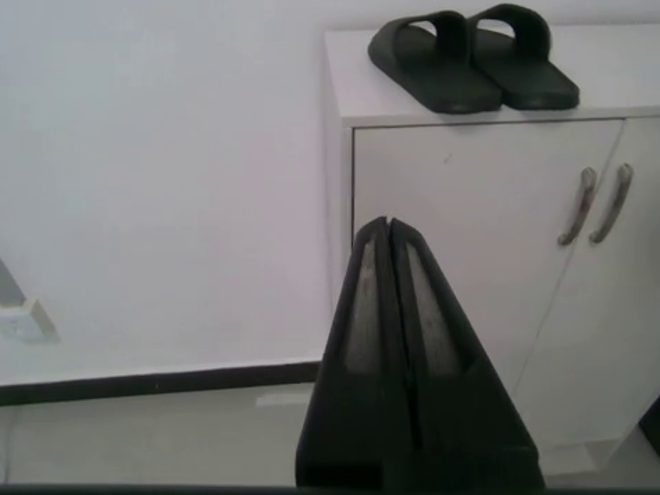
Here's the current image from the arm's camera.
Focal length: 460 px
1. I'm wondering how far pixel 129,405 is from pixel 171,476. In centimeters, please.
15.8cm.
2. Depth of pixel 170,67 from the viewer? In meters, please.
0.491m.
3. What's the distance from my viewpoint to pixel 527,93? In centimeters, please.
29.9cm.
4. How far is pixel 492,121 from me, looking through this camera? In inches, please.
12.0in.
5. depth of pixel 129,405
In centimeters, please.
80.6cm.
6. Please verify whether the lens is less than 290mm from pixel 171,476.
Nope.
